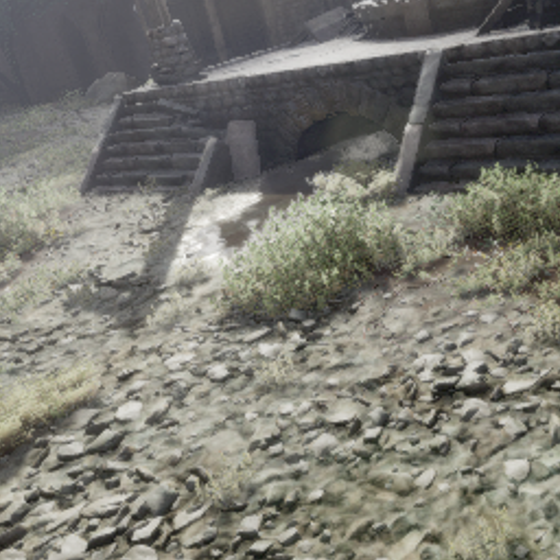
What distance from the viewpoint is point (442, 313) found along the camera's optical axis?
5848 mm

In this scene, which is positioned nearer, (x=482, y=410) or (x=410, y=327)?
(x=482, y=410)

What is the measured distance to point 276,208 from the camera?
400 inches

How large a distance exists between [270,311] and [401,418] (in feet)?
7.72

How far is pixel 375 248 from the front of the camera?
7021 millimetres

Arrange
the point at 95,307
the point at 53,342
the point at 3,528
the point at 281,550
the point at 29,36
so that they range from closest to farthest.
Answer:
the point at 281,550 < the point at 3,528 < the point at 53,342 < the point at 95,307 < the point at 29,36

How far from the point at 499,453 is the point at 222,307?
3691mm

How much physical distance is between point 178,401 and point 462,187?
15.2 ft

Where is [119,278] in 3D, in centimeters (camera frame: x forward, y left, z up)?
(914, 189, 5)

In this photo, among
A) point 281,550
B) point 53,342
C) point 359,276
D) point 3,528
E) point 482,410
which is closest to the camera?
point 281,550

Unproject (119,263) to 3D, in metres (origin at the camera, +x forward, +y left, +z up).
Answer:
(9.82, 2.03, 0.26)

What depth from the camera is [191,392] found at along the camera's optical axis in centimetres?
596

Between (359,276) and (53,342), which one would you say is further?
(53,342)

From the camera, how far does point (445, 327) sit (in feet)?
18.3

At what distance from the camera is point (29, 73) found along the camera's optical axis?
133 ft

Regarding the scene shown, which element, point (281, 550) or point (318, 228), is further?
point (318, 228)

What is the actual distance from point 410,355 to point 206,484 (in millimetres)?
1763

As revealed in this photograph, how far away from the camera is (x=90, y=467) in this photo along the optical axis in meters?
5.43

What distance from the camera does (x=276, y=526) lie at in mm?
4207

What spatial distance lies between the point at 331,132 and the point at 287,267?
676 centimetres

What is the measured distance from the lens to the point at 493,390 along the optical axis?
4661mm

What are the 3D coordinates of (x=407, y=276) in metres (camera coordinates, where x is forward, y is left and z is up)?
(6.74, -1.27, 0.04)

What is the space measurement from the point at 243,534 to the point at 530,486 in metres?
1.63
